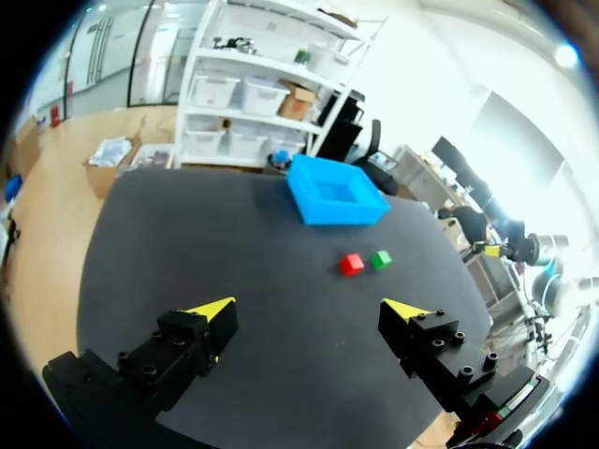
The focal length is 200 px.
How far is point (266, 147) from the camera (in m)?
1.490
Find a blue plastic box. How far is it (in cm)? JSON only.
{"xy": [333, 192], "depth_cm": 54.1}
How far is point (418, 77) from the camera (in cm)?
167.3
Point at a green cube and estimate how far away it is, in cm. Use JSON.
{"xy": [381, 259], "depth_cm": 40.1}
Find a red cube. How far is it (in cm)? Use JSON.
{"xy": [352, 266], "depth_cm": 35.3}
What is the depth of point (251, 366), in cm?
20.1
